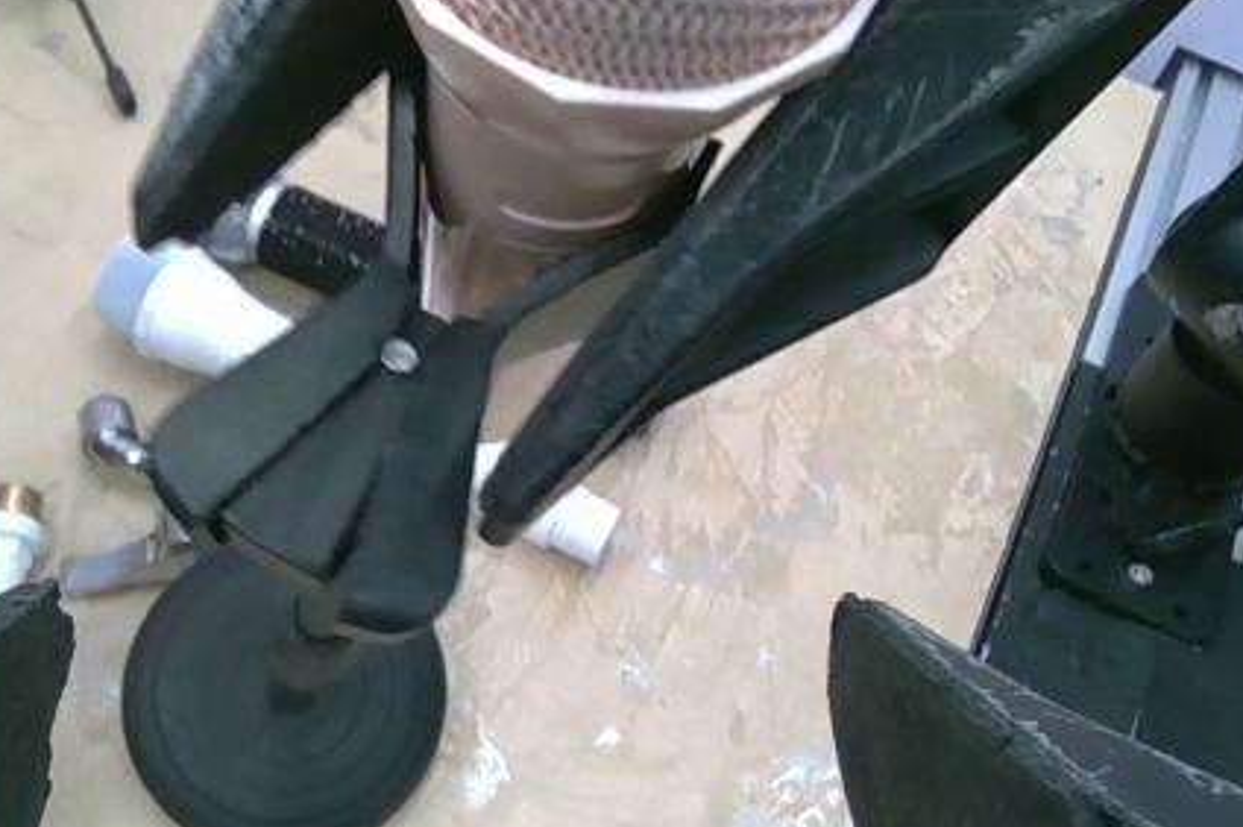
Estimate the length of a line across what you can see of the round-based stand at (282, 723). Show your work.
Actual span ≈ 11.4 cm
Edges: (126, 660), (422, 780)
Apparent span = √((422 − 126)² + (780 − 660)²) = 319 px
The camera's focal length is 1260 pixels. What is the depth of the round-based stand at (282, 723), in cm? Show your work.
Distance = focal length × actual span / apparent span = 1260 × 11.4 / 319 = 45.0 cm
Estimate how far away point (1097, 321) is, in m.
0.61
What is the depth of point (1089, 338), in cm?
60.3
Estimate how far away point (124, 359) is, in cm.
53.3
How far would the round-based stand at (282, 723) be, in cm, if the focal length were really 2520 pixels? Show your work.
Distance = focal length × actual span / apparent span = 2520 × 11.4 / 319 = 90.1 cm
